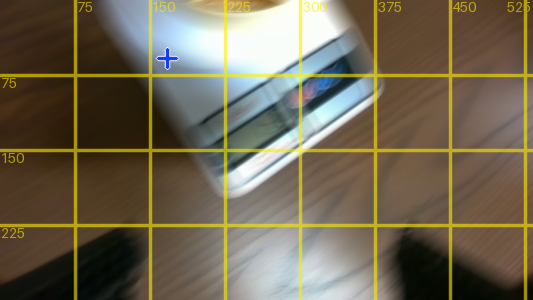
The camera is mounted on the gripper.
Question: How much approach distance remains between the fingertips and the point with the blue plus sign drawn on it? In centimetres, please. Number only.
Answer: 11.4

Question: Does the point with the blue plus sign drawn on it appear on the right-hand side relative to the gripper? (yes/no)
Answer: no

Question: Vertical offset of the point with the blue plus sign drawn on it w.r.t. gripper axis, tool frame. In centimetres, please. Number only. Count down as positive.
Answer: -4.9

